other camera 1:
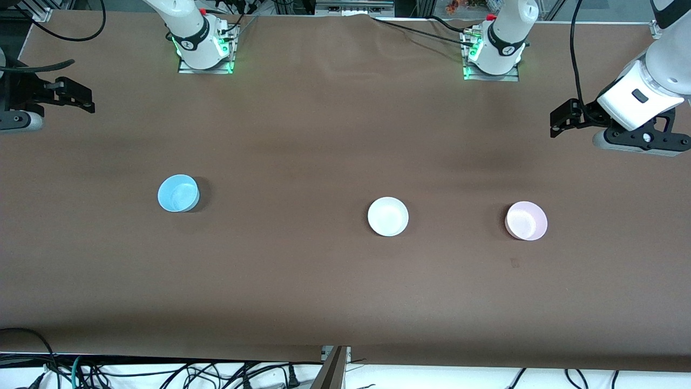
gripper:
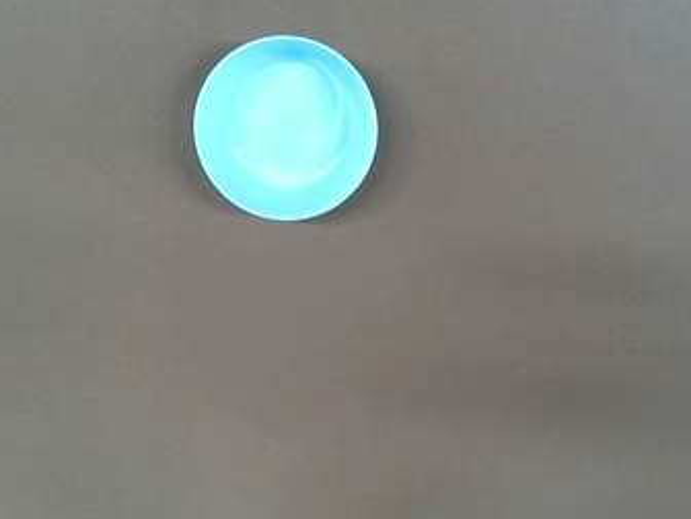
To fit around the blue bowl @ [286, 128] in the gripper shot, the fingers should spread one hundred twenty-three millimetres.
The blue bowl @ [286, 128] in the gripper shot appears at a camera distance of five hundred sixty-two millimetres.
